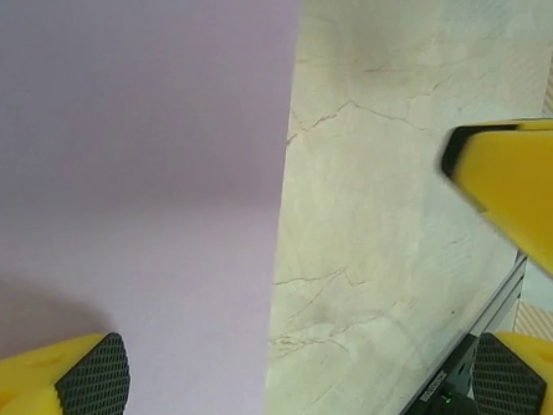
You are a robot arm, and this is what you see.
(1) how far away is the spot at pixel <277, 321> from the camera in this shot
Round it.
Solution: Approximately 21 centimeters.
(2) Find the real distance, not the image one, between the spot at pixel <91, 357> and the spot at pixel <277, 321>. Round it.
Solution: About 14 centimeters, straight-line.
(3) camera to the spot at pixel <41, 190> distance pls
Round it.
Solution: 12 centimeters.
